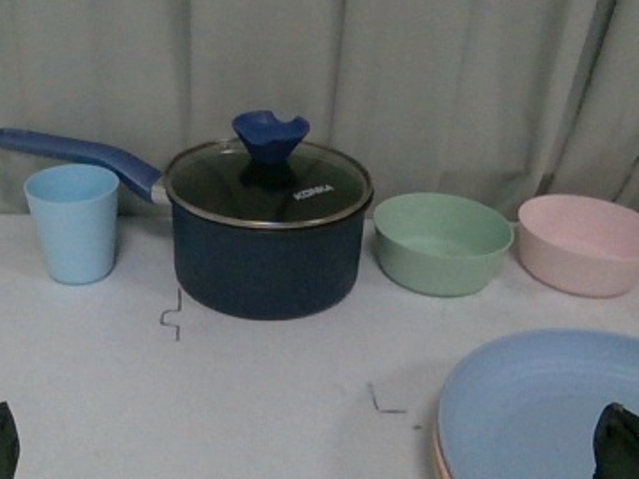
Input: How far from the camera would you say the spot at (540,430) is? Measure in inches. Round it. Digits only.
Output: 18
Input: Tell me how far it is between the spot at (237,63) and the spot at (143,134). Measure in inches. Round it. Digits only.
Output: 4
Input: Looking at this photo, is the spot at (184,422) or the spot at (237,63) farther from where the picture was taken?
Output: spot at (237,63)
Input: Distance, the spot at (184,422) to the spot at (273,43)? Measure in inches. Round it. Digits only.
Output: 12
Input: Depth estimate for the spot at (529,141), please. Measure in inches. Round it. Digits only.
Output: 27
Input: What's the camera's distance to the spot at (399,300)? Measure in inches. Round it. Digits only.
Output: 24
